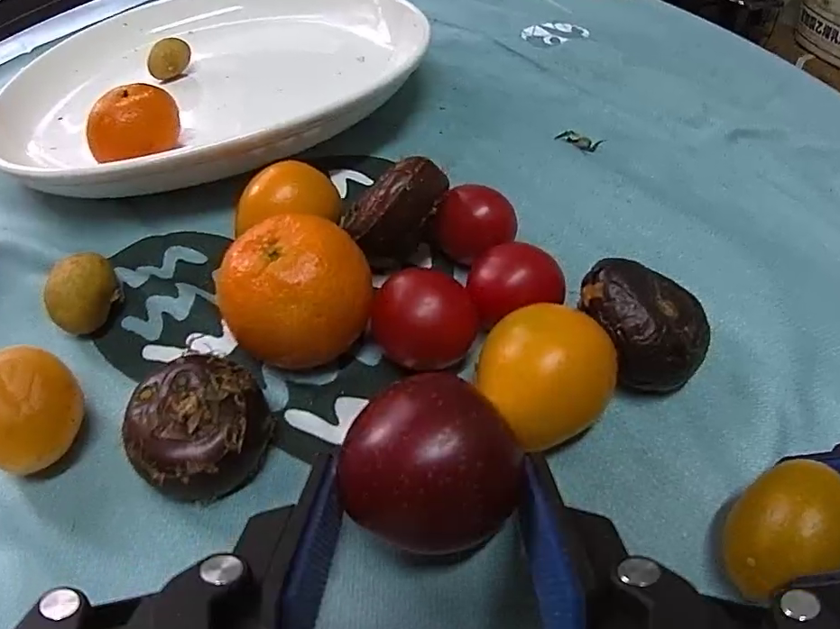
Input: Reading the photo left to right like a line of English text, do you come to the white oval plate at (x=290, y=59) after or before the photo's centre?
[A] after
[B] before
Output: B
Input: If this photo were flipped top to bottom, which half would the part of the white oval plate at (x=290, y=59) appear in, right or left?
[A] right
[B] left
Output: B
